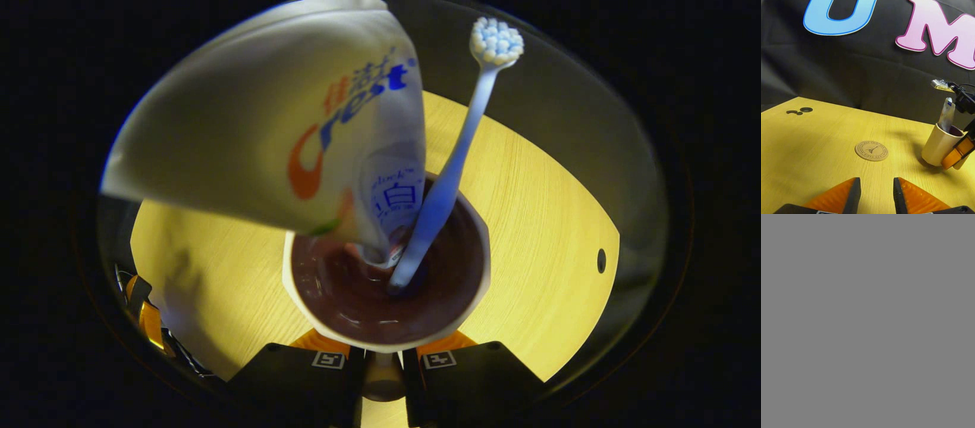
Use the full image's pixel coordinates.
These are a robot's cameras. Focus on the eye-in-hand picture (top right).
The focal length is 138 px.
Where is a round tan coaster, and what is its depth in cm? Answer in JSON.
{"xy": [871, 150], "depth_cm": 36.0}
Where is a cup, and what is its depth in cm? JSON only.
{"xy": [937, 149], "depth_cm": 30.4}
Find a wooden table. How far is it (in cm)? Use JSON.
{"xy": [776, 162], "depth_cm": 22.0}
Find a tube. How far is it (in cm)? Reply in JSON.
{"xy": [947, 114], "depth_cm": 30.8}
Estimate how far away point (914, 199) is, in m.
0.10
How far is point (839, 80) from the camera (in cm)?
56.1
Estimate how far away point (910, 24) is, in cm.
38.7
